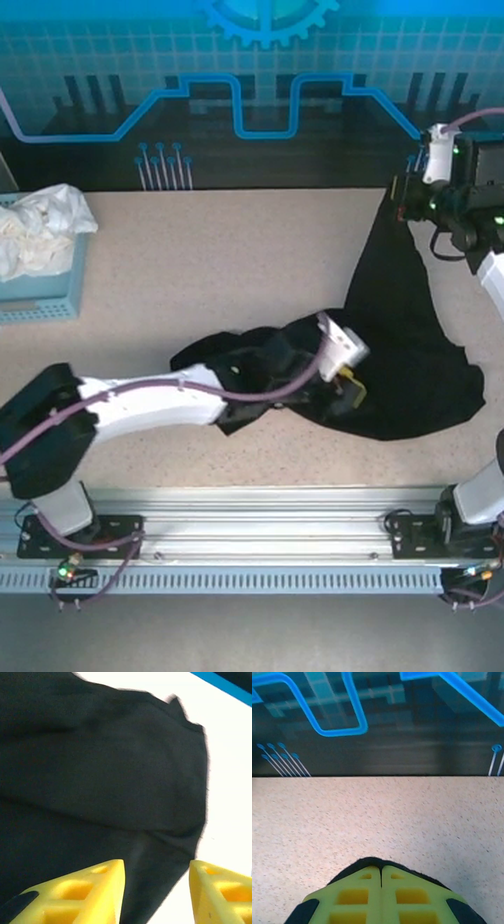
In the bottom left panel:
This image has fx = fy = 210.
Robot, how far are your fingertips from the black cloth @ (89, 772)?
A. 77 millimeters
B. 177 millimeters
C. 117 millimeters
B
